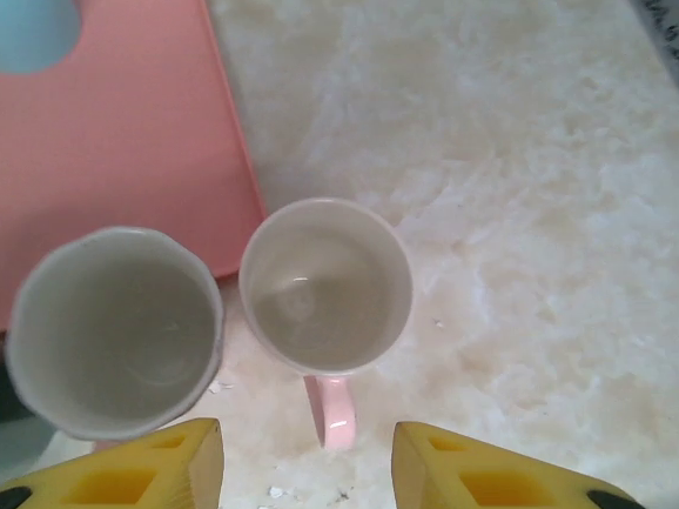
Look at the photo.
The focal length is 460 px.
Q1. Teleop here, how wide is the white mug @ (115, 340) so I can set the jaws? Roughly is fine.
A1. 80 millimetres.

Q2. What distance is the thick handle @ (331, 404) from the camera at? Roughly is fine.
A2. 205 millimetres.

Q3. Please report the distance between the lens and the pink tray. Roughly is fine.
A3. 316 millimetres.

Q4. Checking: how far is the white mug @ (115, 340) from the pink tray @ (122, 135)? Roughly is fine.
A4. 146 millimetres.

